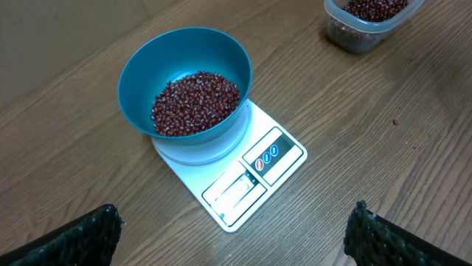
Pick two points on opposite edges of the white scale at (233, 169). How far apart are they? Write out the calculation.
Real size ~ 15.1 cm
Edges: (189, 189), (265, 113)
Size in pixels = sqrt((265 - 189)**2 + (189 - 113)**2) = 107 px
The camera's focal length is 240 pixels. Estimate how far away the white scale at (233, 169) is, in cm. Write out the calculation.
Distance = focal length * real size / size in pixels = 240 * 15.1 / 107 = 33.9 cm
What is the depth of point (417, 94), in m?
0.369
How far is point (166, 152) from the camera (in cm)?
32.3
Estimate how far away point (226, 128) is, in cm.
29.3
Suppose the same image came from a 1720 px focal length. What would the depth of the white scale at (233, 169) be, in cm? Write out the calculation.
Distance = focal length * real size / size in pixels = 1720 * 15.1 / 107 = 242.7 cm
